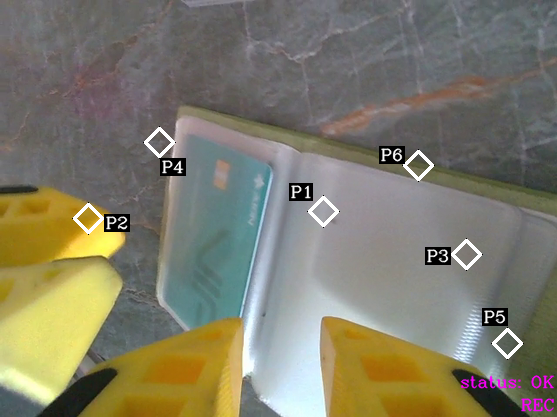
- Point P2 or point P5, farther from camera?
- The more distant is point P2.
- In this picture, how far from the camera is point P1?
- Looks like 11.3 centimetres.
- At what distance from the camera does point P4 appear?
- It's 17.7 centimetres away.
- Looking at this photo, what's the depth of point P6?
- Depth: 10.2 centimetres.
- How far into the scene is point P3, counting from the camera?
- Its depth is about 9.3 centimetres.
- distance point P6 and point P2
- Roughly 11.5 centimetres in a straight line.
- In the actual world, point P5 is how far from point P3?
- It's about 2.4 centimetres.
